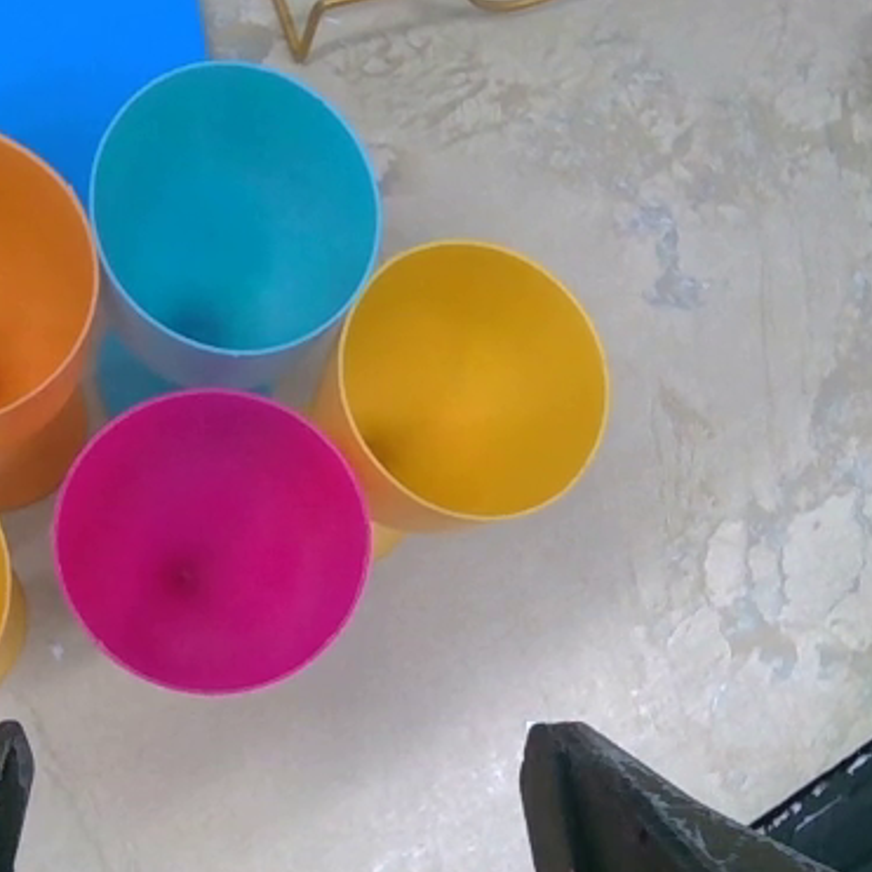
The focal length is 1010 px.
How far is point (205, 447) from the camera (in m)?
0.30
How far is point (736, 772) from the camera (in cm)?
48.6
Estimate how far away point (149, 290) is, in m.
0.36
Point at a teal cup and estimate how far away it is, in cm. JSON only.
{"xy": [236, 215], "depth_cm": 34.3}
